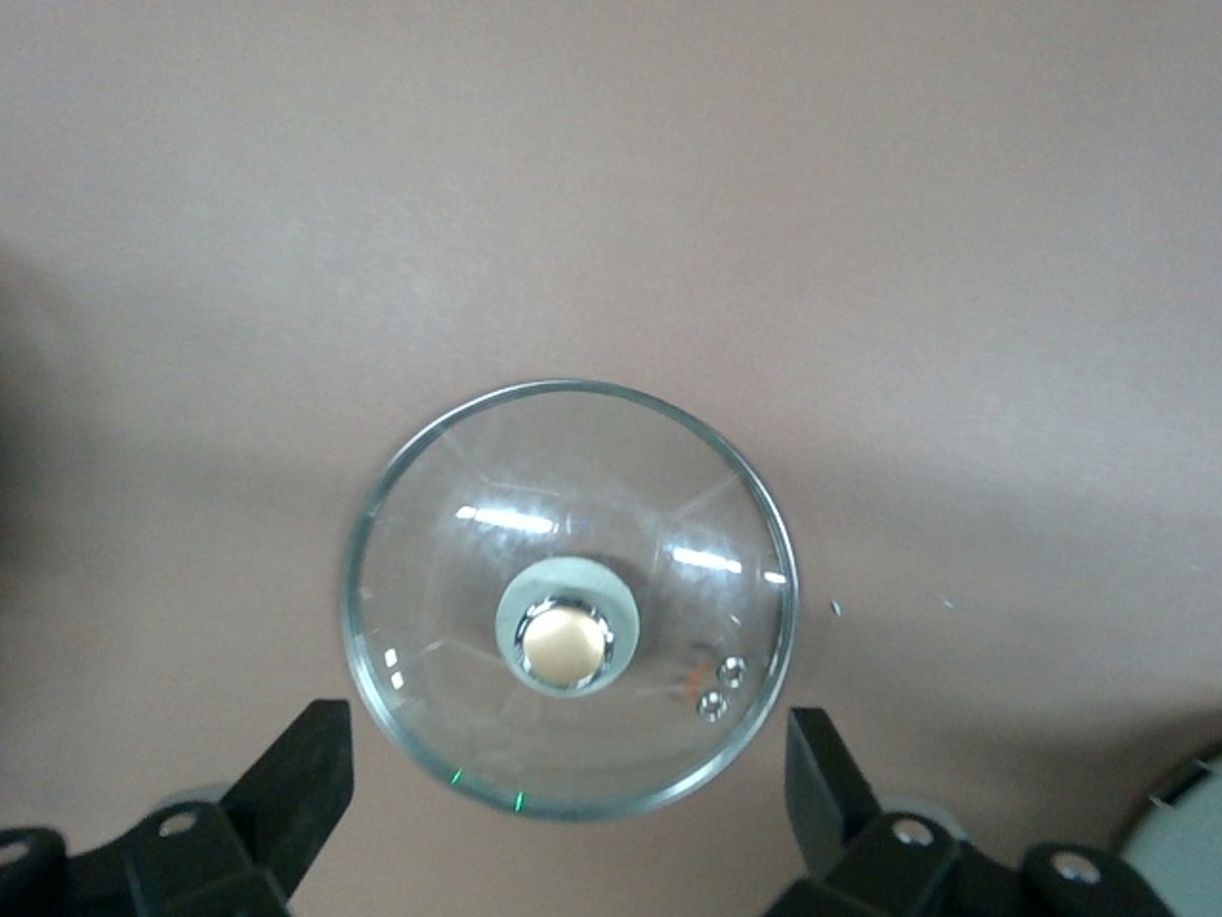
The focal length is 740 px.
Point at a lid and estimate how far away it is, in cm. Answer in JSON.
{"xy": [573, 518], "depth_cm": 39.2}
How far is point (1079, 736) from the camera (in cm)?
40.8
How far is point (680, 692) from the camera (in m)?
0.404
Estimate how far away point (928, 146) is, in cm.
37.0
